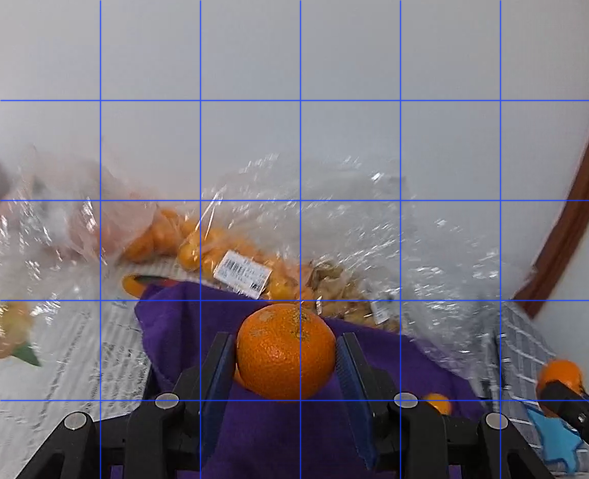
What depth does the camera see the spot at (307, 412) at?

Roughly 23.4 cm from the viewpoint.

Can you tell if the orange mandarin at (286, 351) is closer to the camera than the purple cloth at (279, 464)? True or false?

true

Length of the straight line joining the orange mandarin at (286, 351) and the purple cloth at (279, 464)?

About 14.0 cm.

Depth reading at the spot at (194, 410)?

I'd say 6.9 cm.

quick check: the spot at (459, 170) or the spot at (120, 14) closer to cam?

Going with the spot at (120, 14).

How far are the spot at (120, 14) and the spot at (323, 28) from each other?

Straight line: 27.2 cm.

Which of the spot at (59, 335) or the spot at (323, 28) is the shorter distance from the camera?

The nearer one is the spot at (59, 335).

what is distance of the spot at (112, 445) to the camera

Approximately 5.7 cm.

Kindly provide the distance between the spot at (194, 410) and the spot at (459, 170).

Straight line: 51.9 cm.

